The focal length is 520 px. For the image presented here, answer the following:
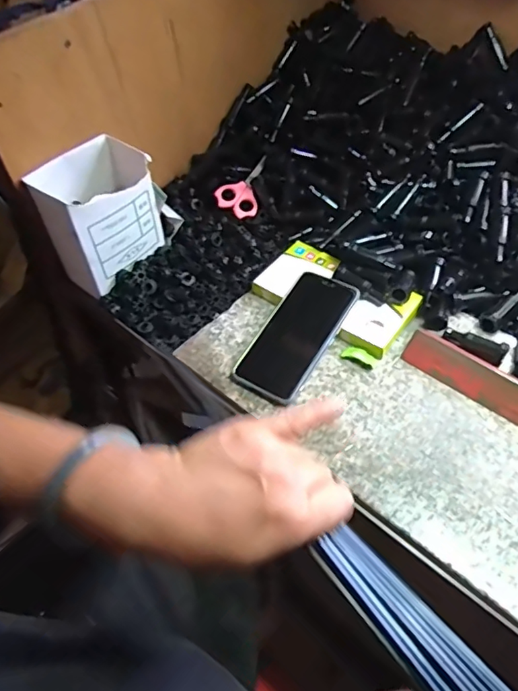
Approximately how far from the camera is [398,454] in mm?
489

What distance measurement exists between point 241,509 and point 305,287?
1.210ft

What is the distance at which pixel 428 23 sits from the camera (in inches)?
30.82

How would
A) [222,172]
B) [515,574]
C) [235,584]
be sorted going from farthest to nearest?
1. [222,172]
2. [235,584]
3. [515,574]

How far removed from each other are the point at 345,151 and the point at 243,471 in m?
0.557

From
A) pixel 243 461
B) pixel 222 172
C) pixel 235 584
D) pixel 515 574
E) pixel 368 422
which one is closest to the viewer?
pixel 243 461

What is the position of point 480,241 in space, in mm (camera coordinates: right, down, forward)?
(258, -121, 601)

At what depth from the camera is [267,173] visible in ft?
2.394

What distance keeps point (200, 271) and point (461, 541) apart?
433mm

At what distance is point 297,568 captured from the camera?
987 mm

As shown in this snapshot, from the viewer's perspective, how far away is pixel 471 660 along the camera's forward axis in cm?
25.8

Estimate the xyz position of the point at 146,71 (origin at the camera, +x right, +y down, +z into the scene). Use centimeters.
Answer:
(-14.0, -33.9, 64.0)

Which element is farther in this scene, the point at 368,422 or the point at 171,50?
the point at 171,50

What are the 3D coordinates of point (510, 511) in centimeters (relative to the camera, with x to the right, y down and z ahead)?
(21.9, 14.4, 44.8)

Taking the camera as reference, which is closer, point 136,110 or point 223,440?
point 223,440

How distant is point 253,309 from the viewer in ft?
2.052

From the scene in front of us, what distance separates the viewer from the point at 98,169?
2.114 feet

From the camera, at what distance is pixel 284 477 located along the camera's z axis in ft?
0.910

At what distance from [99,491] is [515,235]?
0.538 m

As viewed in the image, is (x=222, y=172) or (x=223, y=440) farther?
(x=222, y=172)

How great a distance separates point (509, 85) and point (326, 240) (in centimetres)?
32.9

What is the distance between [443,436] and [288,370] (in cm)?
16.6

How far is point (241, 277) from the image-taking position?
2.199 ft
